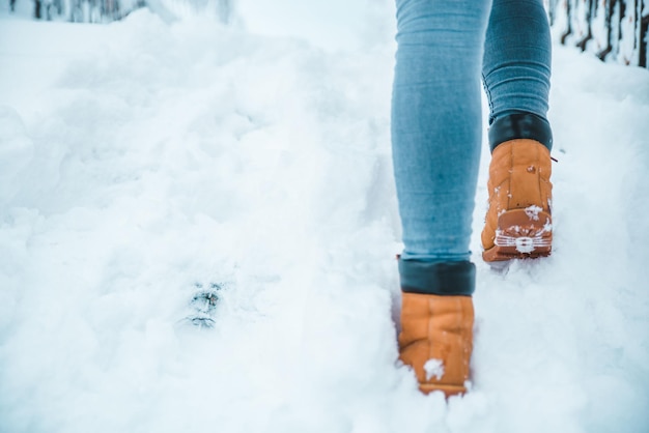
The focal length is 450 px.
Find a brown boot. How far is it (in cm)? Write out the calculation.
Pixel: (518, 202)
Edge pixels: (513, 258), (524, 139)
Apparent span = sqrt((524 - 513)**2 + (258 - 139)**2) = 120 px
Physical span ~ 16.0 cm
Depth = focal length * physical span / apparent span = 450 * 16.0 / 120 = 60.0 cm
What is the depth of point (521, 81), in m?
0.61
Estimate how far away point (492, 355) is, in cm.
49.8
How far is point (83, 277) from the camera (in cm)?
59.1
